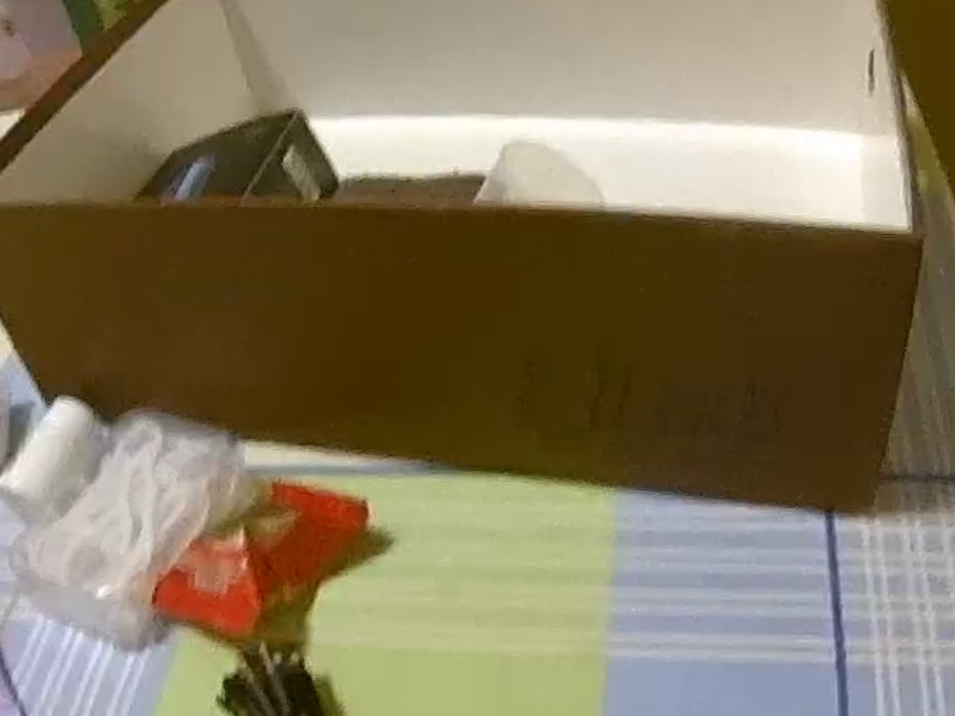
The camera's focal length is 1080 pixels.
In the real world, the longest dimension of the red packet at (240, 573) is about 7.0cm.
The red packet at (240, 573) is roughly 3.2cm across.
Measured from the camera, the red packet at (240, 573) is 35.1cm away.
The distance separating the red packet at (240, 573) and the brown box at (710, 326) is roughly 16.9cm.
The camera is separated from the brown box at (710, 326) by 30.3cm.
